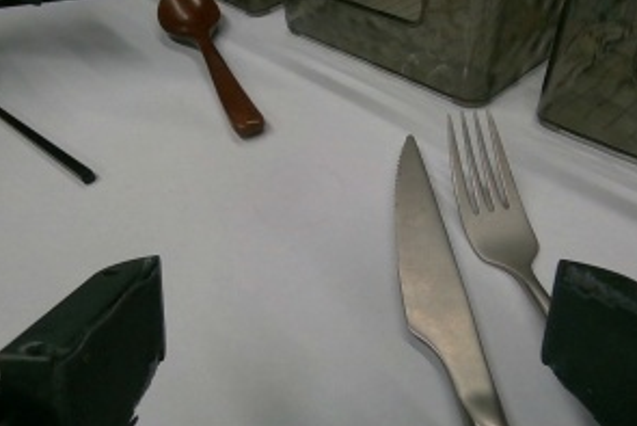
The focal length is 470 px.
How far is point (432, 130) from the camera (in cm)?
22.0
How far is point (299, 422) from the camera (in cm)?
13.4
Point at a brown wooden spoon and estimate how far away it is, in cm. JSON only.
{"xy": [186, 9], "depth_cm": 30.3}
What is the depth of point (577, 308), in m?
0.083
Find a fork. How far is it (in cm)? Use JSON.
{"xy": [493, 213], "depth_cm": 18.3}
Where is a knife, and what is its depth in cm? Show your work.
Position in the image: (439, 312)
Endpoints: (417, 337), (470, 319)
Apparent span = sqrt((470 - 417)^2 + (337 - 319)^2) = 56 px
True span ≈ 1.9 cm
Depth = focal length * true span / apparent span = 470 * 1.9 / 56 = 15.9 cm
